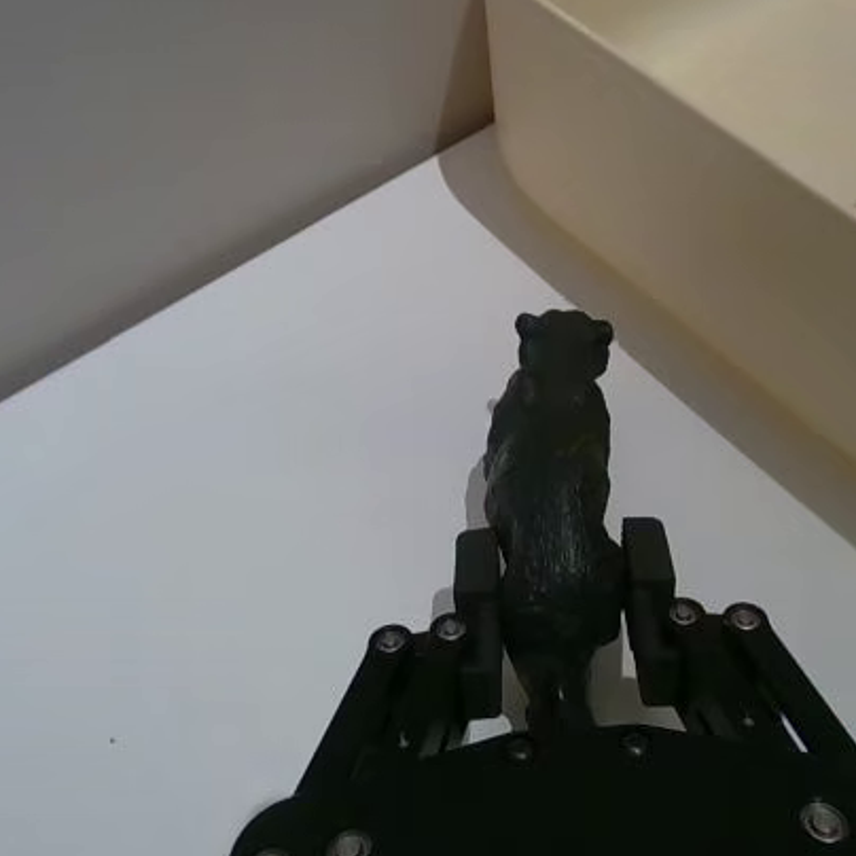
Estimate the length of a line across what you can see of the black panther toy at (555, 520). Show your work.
Physical size ≈ 2.3 cm
Edge pixels: (488, 523), (605, 519)
Size in the image = √((605 - 488)² + (523 - 519)²) = 117 px
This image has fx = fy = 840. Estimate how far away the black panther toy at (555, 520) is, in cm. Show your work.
Depth = focal length · physical size / size in the image = 840 · 2.3 / 117 = 16.5 cm
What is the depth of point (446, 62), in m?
0.262
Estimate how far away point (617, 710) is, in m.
0.179
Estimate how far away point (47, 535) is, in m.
0.195
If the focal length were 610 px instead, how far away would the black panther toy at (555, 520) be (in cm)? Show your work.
Depth = focal length · physical size / size in the image = 610 · 2.3 / 117 = 12.0 cm
